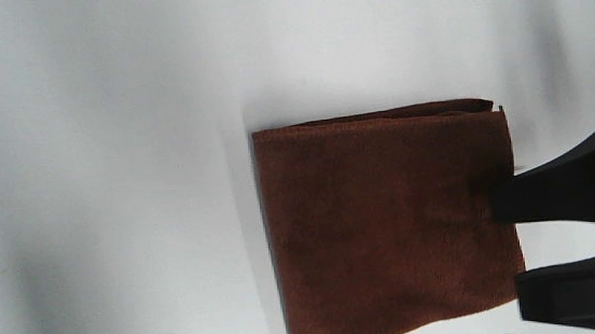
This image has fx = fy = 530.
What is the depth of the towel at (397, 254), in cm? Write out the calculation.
Actual span ≈ 12.9 cm
Endpoints: (375, 113), (410, 330)
Apparent span = √((410 - 375)² + (330 - 113)²) = 220 px
Distance = focal length · actual span / apparent span = 530 · 12.9 / 220 = 31.1 cm
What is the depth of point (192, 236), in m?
0.272
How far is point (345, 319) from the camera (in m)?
0.297
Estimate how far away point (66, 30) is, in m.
0.240
